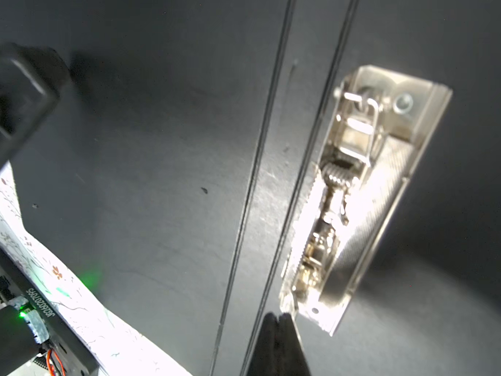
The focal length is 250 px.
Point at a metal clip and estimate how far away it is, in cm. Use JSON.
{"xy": [390, 107], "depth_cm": 7.8}
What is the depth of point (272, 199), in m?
0.107
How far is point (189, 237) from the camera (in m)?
0.136
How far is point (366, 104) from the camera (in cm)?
8.0
